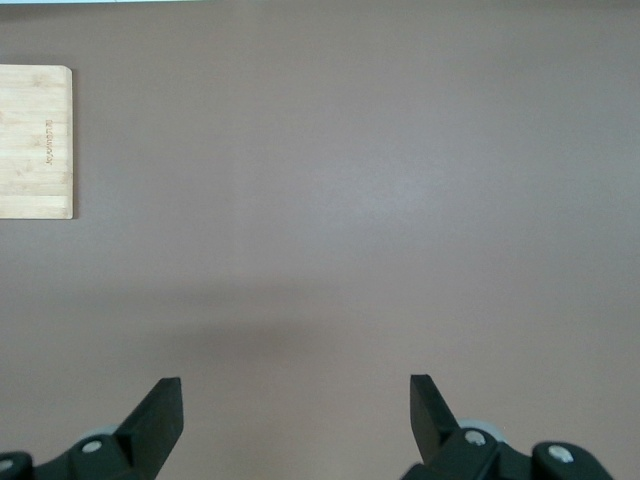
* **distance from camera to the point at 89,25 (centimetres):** 61.5
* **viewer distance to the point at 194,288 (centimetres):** 62.6
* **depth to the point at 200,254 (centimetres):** 62.5
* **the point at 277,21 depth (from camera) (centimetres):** 61.3
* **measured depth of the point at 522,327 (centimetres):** 62.6
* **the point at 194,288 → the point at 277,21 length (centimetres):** 44.9
